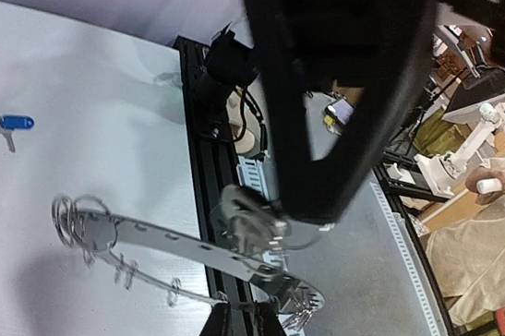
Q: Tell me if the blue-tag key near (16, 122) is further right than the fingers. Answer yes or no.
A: no
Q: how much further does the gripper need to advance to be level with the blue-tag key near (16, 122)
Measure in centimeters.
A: 27.0 cm
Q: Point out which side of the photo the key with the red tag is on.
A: The tag is blue, not red; it's on the left.
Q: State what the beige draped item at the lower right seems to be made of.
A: fabric
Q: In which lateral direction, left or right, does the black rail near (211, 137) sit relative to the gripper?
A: left
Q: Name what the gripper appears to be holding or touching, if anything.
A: a curved strip with small rings or hooks
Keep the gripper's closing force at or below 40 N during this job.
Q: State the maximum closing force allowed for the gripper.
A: 40 N
